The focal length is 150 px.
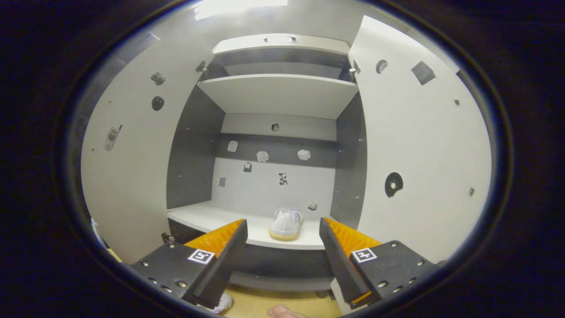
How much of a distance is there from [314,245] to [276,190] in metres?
0.315

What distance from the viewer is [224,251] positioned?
0.076 meters

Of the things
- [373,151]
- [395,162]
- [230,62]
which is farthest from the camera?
[230,62]

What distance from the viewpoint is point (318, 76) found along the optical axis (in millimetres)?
468

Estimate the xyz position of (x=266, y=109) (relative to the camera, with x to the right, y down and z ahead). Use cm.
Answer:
(-6.8, -24.6, 53.5)

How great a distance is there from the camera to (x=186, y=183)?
0.382m

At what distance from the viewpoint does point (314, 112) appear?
520 mm

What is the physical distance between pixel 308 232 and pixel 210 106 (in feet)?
1.938

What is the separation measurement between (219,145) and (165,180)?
321 mm

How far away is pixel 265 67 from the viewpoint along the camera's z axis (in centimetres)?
44.4

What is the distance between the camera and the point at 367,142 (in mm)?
263

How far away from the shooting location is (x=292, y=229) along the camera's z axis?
0.272 m

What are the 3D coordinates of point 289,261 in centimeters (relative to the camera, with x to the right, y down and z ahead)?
(2.0, 39.6, 38.0)

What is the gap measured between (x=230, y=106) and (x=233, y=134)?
0.135 meters

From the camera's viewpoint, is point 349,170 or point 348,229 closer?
point 348,229

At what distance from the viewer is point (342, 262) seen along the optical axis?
64 millimetres

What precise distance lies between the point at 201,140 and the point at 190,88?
0.219 m

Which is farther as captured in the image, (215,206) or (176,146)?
(215,206)

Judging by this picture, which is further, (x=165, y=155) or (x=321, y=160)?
(x=321, y=160)

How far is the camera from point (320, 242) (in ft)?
0.872

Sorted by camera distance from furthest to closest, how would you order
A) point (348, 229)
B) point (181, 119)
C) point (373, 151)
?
point (181, 119)
point (373, 151)
point (348, 229)

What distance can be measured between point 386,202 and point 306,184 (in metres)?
0.371

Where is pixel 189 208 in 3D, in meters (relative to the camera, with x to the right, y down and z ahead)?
(-0.313, 0.172, 0.368)
